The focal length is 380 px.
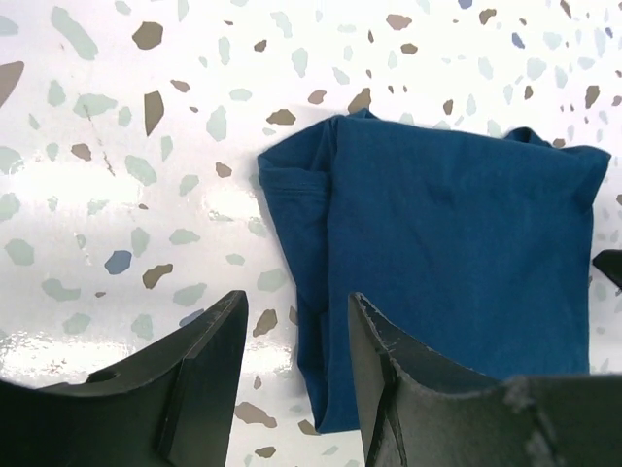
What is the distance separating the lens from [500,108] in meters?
0.304

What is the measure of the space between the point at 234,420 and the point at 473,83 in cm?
30.1

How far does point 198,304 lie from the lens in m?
0.233

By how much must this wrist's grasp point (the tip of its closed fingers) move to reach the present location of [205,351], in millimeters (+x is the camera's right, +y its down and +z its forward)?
(-18, 3, -59)

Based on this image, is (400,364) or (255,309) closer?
(400,364)

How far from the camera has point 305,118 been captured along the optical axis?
25.4 centimetres

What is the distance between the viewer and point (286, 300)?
0.250 meters

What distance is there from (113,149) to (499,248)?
25.9 centimetres

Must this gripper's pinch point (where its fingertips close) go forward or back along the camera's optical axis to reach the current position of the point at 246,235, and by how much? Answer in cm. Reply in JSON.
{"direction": "forward", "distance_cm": 9.4}

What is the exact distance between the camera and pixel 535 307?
0.938 feet

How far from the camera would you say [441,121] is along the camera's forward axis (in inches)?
11.31

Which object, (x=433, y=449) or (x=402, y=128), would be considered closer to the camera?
(x=433, y=449)

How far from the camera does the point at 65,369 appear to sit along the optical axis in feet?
0.691

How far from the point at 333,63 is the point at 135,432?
25.6cm

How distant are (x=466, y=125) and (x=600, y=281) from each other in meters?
0.195

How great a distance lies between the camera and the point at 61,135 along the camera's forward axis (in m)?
0.210

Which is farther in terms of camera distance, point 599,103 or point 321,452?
point 599,103

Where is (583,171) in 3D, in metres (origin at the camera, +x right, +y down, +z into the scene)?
(0.193, -0.047, 0.271)

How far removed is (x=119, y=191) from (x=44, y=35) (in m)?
0.092

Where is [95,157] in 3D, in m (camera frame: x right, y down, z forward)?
(-0.127, -0.046, 0.215)

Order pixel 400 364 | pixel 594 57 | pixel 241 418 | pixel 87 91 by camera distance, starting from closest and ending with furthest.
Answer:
pixel 400 364
pixel 87 91
pixel 241 418
pixel 594 57

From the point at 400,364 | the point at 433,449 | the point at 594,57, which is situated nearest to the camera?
the point at 433,449

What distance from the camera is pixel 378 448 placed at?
0.267 feet

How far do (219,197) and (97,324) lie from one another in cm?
10.1

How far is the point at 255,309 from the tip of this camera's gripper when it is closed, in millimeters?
103

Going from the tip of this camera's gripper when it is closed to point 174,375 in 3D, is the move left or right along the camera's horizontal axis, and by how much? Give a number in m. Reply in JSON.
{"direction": "left", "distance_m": 0.019}

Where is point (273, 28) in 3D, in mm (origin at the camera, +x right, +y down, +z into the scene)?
(-29, -136, 247)
